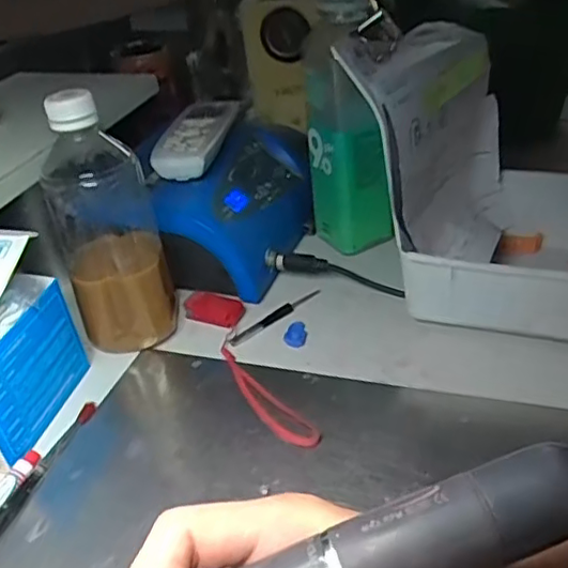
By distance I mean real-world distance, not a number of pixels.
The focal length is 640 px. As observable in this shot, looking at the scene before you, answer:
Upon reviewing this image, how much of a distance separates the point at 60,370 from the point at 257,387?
136mm

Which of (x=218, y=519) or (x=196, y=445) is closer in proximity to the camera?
(x=218, y=519)

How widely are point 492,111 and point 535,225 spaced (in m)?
0.101

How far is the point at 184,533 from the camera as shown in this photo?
0.598 feet

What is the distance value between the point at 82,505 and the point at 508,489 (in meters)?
0.278

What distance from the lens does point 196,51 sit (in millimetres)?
734

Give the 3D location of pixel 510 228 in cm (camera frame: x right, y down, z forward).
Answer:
(19.4, -4.7, 53.9)

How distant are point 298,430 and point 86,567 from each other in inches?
5.54

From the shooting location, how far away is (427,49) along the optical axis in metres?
0.462

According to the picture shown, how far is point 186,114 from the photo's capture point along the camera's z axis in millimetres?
605

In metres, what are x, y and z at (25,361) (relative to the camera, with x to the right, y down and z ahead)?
(-0.161, 0.048, 0.403)

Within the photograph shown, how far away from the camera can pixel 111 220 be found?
0.432m

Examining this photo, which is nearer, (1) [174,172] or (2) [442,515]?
(2) [442,515]

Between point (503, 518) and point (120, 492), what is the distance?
26.8cm

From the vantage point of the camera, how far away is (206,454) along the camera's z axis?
1.311 ft

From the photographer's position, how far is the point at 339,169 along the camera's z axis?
1.724ft

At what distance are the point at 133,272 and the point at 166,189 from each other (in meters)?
0.096

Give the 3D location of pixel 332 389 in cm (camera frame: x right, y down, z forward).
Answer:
(3.3, 7.1, 42.8)

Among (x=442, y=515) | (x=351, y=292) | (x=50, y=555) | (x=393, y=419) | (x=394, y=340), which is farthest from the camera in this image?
(x=351, y=292)

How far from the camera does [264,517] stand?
7.64 inches

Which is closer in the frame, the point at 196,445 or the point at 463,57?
the point at 196,445

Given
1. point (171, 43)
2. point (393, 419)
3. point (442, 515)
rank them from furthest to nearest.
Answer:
point (171, 43) > point (393, 419) > point (442, 515)

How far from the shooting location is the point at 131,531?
1.163ft
